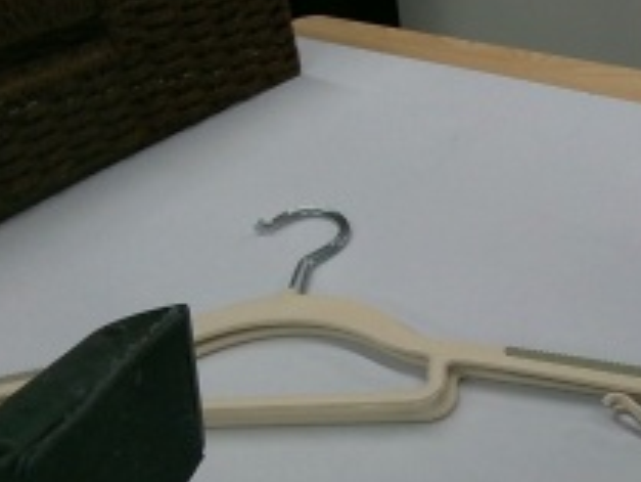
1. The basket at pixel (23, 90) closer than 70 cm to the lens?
Yes
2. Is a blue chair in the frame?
No
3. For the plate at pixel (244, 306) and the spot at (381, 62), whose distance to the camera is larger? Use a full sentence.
I can't find the plate in this picture.
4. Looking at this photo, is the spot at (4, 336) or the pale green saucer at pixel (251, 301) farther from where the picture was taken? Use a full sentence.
I don't see the pale green saucer anywhere in the frame.
